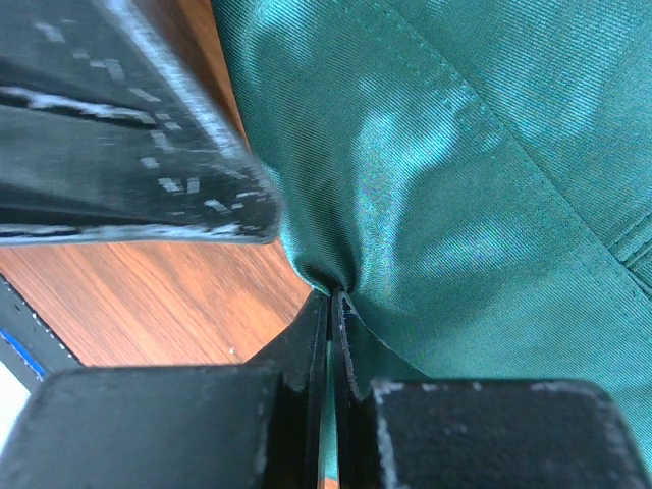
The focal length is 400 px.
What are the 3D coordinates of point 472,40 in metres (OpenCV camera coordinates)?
(0.034, -0.052, 0.098)

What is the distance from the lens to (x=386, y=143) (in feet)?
0.386

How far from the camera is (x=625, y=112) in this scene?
0.092 metres

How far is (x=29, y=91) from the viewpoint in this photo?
73 millimetres

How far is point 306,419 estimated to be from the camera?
50mm

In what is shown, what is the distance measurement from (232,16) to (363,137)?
5.1 centimetres

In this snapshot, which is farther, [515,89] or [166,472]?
[515,89]

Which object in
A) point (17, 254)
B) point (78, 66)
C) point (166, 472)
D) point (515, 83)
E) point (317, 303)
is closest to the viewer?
point (166, 472)

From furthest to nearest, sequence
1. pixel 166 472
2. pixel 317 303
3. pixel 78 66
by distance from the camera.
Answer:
pixel 317 303 → pixel 78 66 → pixel 166 472

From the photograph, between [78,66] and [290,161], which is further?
[290,161]

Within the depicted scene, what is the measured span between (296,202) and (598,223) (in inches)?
3.44

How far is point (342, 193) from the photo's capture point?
0.131 meters

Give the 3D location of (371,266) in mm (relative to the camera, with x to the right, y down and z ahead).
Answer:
(13, 5, 136)

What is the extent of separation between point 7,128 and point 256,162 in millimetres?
53

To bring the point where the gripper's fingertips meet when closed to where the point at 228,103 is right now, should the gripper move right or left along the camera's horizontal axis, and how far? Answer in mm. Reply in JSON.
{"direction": "left", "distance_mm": 36}

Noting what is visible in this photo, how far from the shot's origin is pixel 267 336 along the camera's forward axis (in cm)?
18.8

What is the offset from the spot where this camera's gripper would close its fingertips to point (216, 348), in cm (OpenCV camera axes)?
(-6.1, 3.4, 6.2)

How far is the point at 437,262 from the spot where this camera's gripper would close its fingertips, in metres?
0.044

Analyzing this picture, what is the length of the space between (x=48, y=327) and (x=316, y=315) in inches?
10.95

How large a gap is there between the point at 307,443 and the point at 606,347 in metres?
0.105

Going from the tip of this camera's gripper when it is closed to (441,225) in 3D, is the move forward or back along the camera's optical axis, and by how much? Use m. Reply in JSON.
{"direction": "back", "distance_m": 0.028}

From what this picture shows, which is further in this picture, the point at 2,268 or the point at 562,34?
the point at 2,268

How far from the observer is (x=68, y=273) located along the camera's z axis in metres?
0.246

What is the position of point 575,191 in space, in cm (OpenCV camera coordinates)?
(6.3, -1.6, 10.4)

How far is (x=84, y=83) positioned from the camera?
77 millimetres

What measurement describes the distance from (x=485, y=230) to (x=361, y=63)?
59 mm

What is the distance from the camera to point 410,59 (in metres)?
0.106
